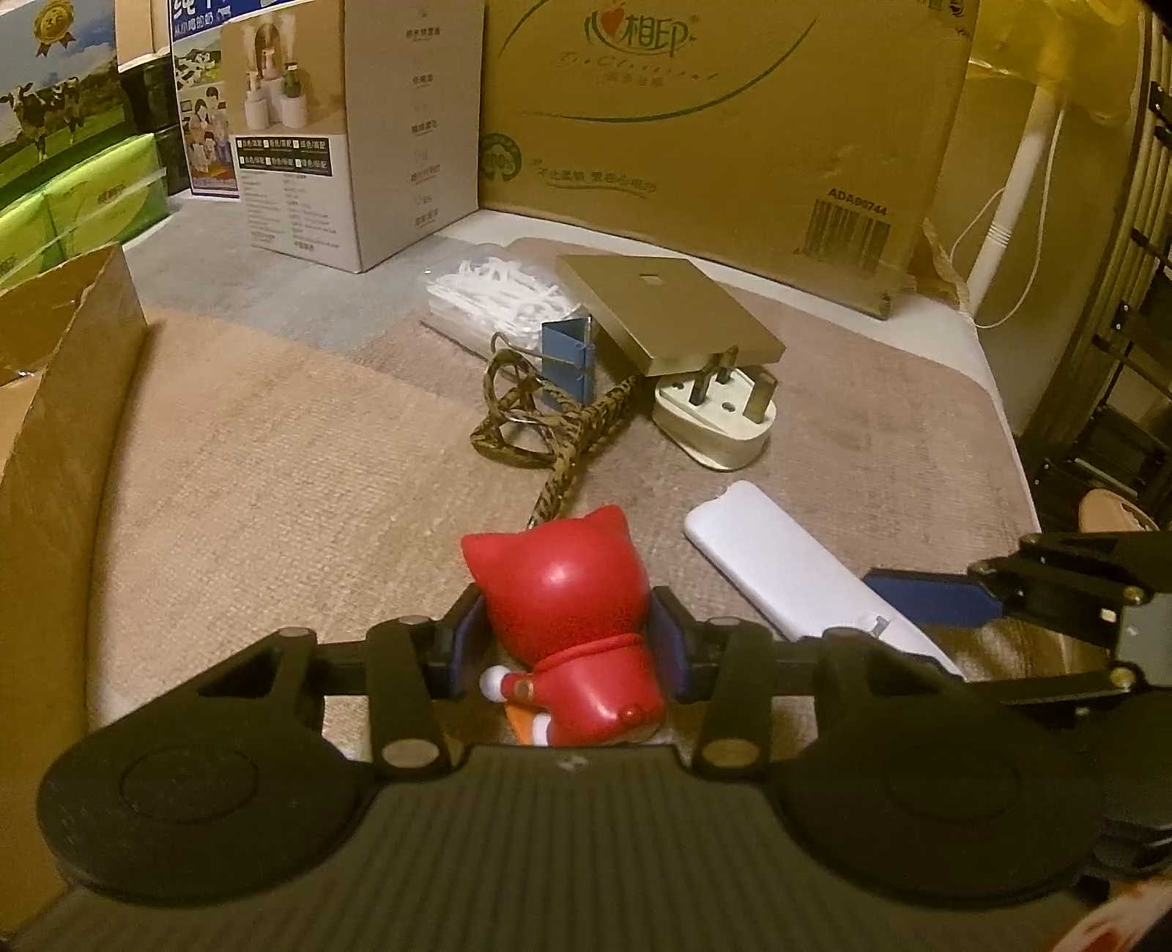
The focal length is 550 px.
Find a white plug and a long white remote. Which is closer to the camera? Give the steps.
White plug: pixel (714, 431), depth ≈ 21.2 cm
Long white remote: pixel (779, 567), depth ≈ 17.9 cm
Compare the depths: 17.9 < 21.2
Closer: long white remote
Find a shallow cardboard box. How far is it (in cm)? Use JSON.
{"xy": [775, 140], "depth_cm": 28.2}
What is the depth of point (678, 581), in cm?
18.5
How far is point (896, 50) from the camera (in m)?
0.207
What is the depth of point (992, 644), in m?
0.167
